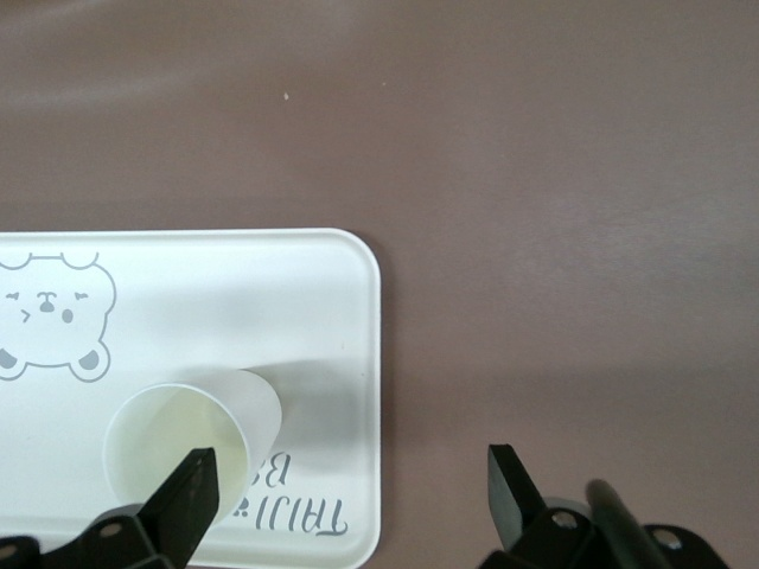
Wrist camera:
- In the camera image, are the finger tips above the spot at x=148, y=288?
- No.
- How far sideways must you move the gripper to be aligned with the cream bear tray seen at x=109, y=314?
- Just about 6.9 inches to the left.
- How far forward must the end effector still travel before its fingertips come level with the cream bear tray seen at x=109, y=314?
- 6.2 inches along the approach axis.
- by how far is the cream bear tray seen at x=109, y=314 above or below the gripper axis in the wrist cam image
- Target offset 0.9 inches up.
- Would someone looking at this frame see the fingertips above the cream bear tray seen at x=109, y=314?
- No.
